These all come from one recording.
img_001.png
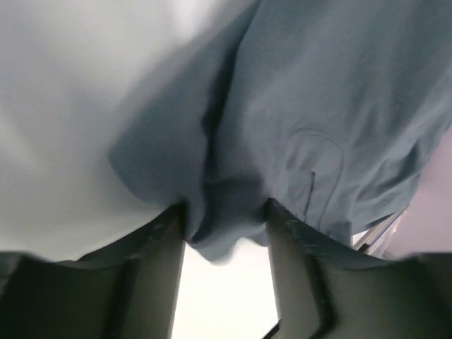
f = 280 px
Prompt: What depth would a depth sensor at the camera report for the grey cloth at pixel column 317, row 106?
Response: 18.1 centimeters

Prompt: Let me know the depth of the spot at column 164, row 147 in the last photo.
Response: 12.3 centimeters

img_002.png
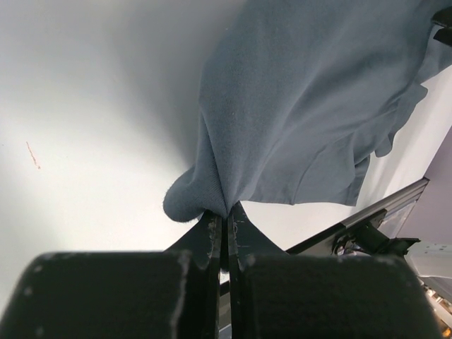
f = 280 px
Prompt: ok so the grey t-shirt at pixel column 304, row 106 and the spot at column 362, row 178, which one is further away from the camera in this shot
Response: the spot at column 362, row 178

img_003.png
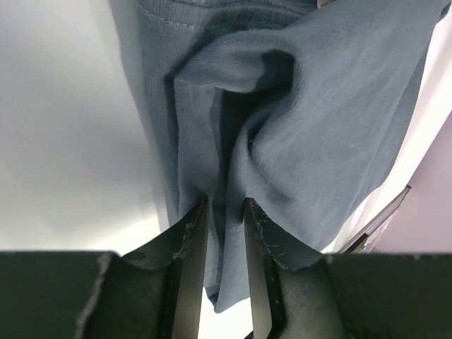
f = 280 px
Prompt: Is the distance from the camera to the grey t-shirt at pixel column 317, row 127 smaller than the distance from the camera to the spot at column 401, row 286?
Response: no

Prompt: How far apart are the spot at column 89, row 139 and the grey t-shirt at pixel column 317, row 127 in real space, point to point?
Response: 9.8 centimeters

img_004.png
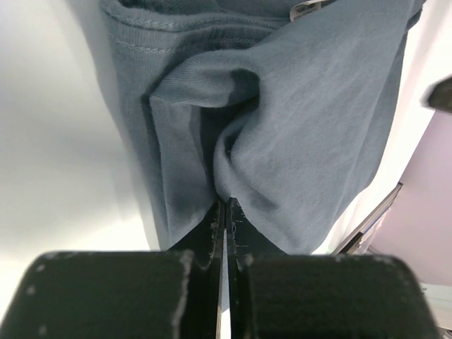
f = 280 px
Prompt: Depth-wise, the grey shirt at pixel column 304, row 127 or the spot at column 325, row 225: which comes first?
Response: the grey shirt at pixel column 304, row 127

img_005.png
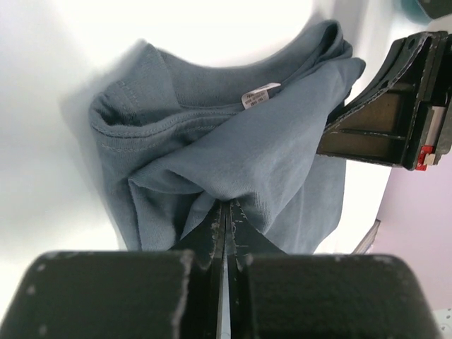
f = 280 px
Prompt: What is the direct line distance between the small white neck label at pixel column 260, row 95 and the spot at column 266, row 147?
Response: 5.7 centimeters

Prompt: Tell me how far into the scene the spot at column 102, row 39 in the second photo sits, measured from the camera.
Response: 19.9 centimeters

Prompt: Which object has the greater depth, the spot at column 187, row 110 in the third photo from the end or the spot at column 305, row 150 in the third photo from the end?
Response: the spot at column 305, row 150 in the third photo from the end

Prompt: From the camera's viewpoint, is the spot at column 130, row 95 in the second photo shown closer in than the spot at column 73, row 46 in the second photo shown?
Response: no

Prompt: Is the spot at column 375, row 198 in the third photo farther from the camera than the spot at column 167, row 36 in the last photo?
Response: yes

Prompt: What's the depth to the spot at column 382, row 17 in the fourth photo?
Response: 12.6 centimeters

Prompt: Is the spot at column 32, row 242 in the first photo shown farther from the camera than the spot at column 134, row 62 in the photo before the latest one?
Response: yes

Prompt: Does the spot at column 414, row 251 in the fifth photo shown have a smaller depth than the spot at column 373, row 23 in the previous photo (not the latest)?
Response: no

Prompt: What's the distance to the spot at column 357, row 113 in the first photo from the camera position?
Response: 20.5 centimeters

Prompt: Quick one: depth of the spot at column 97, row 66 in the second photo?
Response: 20.7 centimeters

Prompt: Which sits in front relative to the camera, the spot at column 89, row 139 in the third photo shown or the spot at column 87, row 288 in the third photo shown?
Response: the spot at column 87, row 288 in the third photo shown

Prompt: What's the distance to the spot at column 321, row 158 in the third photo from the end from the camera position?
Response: 15.1 centimeters

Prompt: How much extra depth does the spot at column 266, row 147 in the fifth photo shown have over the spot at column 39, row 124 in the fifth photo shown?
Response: 3.7 centimeters

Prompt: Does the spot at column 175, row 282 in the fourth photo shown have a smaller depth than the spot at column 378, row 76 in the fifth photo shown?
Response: yes

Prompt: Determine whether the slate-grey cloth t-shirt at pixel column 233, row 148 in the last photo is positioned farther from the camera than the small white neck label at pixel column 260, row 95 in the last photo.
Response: no

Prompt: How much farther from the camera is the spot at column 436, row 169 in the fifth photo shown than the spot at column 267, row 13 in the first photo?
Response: 50.2 centimeters

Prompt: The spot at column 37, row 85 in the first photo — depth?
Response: 8.4 centimeters

